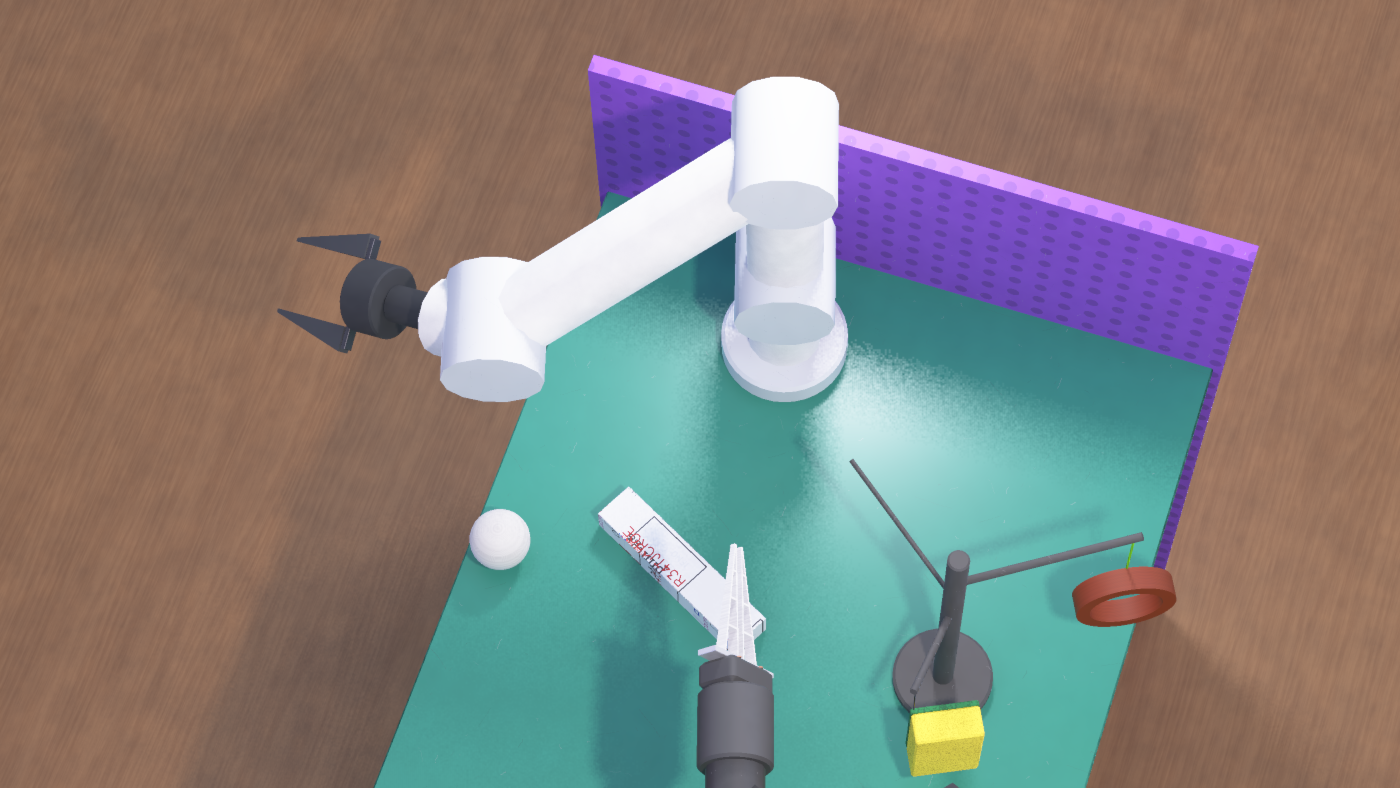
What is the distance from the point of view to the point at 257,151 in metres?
4.906

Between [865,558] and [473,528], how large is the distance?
0.432 m

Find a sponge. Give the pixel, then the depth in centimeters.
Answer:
[944,738], 351.8 centimeters

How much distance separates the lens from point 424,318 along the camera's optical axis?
3.603 m

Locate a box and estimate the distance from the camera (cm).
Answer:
[670,560], 375.3 cm

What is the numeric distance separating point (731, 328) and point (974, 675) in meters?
0.484

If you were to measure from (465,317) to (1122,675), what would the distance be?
4.460ft

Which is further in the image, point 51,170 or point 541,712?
point 51,170

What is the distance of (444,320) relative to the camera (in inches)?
141.29

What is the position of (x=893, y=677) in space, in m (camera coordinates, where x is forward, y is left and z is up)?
(3.717, -0.209, -0.307)

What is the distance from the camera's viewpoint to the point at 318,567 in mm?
4641

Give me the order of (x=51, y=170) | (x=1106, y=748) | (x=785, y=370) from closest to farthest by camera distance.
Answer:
(x=785, y=370) → (x=1106, y=748) → (x=51, y=170)

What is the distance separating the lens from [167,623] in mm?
4612

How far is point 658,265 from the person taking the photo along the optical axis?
3.510 m

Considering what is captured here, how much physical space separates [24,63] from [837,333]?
5.375 feet

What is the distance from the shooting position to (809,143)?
342.8 cm

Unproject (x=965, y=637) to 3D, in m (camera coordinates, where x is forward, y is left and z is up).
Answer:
(3.732, -0.288, -0.264)

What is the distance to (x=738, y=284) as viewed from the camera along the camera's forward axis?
12.153ft

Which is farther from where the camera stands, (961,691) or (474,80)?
(474,80)
